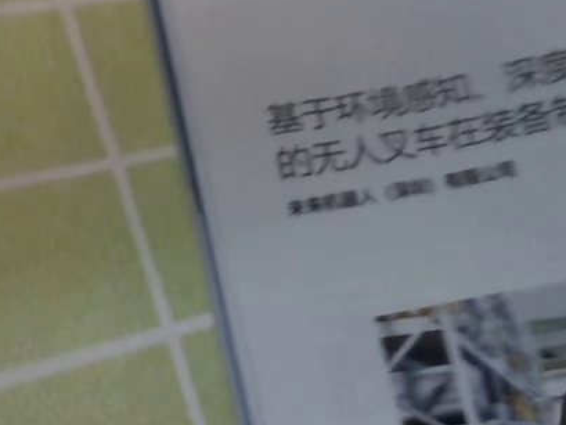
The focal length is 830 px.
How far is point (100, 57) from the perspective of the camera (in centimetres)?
21.9

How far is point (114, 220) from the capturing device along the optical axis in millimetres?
209

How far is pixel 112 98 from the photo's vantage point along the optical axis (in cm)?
21.7

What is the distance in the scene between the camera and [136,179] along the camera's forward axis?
213 millimetres

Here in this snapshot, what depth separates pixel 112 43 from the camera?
221mm
